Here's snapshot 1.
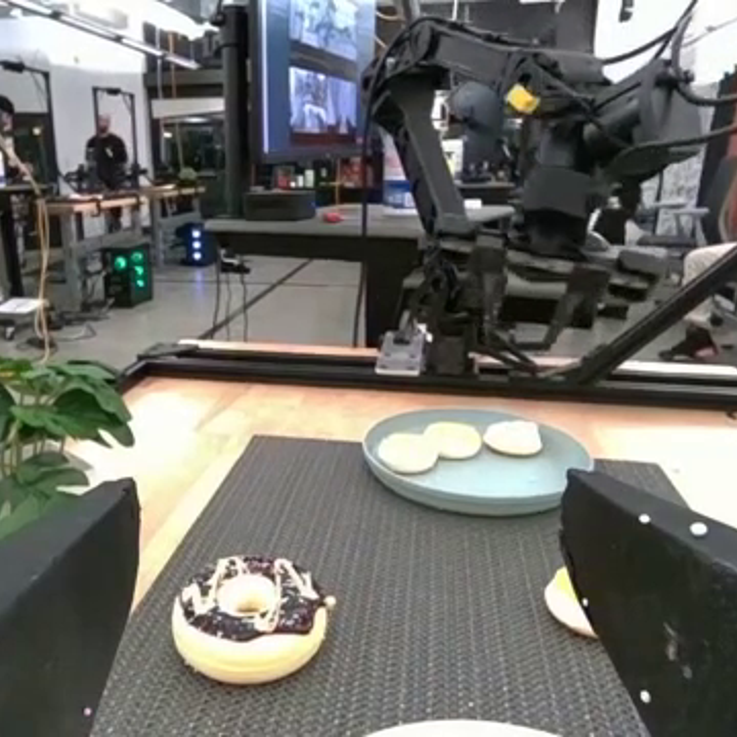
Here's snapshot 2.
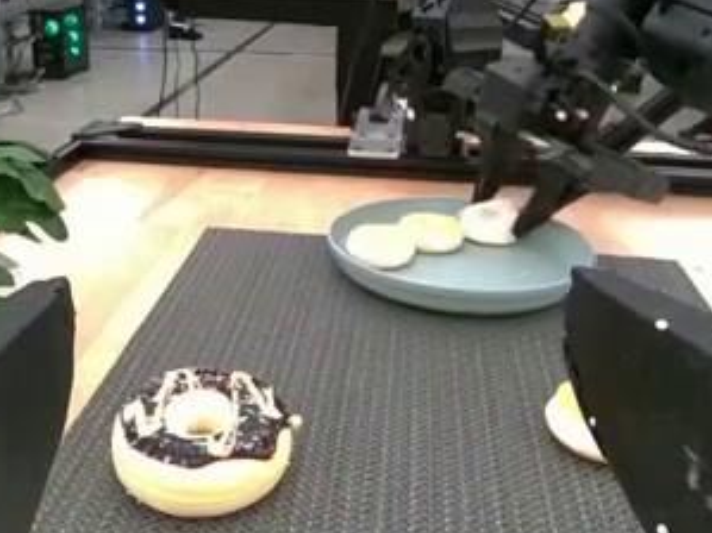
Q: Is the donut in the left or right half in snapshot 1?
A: Left
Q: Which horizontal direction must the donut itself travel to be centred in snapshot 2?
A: Right
